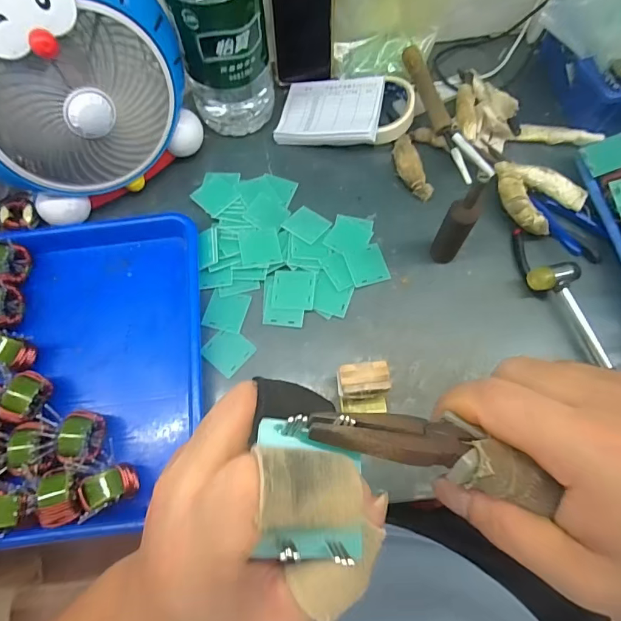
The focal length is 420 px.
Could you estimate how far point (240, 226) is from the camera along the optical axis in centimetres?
50.2

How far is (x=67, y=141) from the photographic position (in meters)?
0.441

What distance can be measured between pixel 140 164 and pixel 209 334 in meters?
0.220

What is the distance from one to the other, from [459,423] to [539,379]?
0.041 m

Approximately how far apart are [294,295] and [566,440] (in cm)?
34.7

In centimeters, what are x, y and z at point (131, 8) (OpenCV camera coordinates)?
(-17.0, -28.6, 40.2)

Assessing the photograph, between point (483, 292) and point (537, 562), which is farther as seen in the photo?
point (483, 292)

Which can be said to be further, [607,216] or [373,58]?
[373,58]

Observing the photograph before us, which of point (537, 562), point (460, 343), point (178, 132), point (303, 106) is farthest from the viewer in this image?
point (303, 106)

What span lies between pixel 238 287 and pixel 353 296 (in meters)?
0.133

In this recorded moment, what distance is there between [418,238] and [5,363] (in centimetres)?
46.5

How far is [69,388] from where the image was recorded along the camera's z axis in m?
0.455

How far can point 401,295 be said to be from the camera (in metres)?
0.485

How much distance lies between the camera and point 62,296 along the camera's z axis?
1.616ft

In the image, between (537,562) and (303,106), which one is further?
(303,106)

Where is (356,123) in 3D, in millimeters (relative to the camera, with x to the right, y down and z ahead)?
(58, -235, 531)

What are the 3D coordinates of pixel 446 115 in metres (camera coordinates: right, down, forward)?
(0.171, -0.246, 0.533)

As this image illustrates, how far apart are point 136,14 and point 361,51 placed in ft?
0.973

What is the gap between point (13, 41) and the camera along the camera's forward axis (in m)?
0.343

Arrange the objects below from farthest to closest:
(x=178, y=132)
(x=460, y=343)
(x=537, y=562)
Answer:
(x=178, y=132), (x=460, y=343), (x=537, y=562)

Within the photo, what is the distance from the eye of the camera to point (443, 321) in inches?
18.77

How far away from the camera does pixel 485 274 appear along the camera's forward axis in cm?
49.3

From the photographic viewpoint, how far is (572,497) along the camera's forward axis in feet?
0.530
